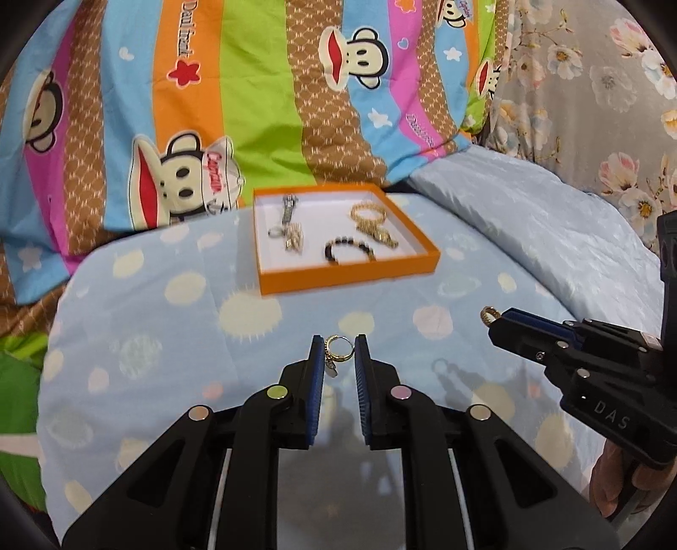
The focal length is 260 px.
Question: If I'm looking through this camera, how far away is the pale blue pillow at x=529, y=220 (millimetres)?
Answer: 411 millimetres, roughly.

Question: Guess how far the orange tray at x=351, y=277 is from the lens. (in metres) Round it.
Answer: 0.27 metres.

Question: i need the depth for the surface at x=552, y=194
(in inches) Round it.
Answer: Somewhere near 24 inches.

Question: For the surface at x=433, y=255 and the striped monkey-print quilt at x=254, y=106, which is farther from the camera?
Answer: I think the striped monkey-print quilt at x=254, y=106.

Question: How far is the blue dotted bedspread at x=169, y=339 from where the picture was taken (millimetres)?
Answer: It's about 199 millimetres away.

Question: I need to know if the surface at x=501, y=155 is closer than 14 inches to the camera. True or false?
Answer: False

